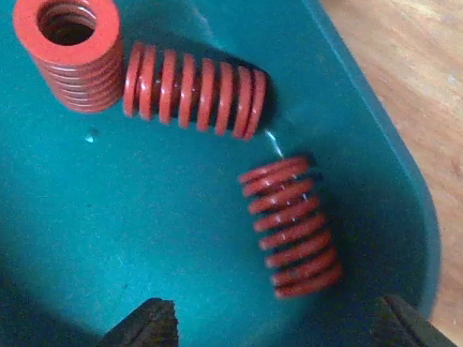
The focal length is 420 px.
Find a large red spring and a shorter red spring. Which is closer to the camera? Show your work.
Large red spring: at (66, 21), depth ≈ 13.7 cm
Shorter red spring: at (302, 255), depth ≈ 15.8 cm
Depths: 13.7 < 15.8
Closer to the camera: large red spring
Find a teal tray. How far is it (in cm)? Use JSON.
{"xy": [72, 217], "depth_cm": 16.4}
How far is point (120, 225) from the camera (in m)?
0.168
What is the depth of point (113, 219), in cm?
16.7
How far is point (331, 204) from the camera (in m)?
0.176
